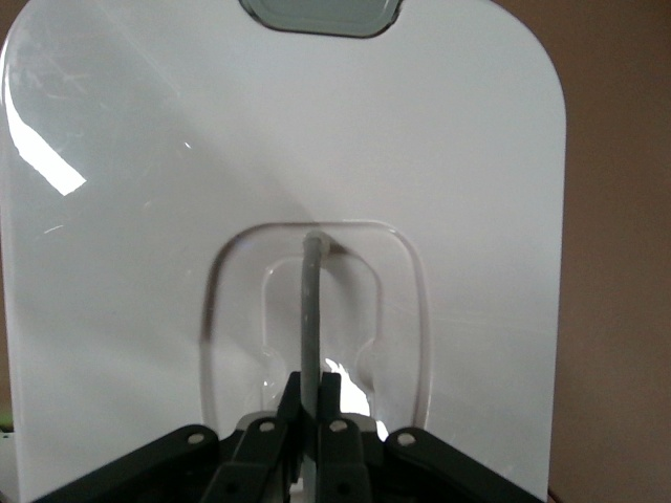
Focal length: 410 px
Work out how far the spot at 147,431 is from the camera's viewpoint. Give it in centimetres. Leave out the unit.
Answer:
15.7
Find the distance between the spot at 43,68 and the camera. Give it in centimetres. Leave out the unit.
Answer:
13.6
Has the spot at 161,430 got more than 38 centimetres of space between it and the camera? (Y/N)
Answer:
N
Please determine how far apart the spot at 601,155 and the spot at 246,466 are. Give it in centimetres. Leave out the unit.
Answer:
48.9
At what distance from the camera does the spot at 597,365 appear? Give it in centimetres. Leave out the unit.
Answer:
48.6
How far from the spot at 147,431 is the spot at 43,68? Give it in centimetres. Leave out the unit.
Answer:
13.5
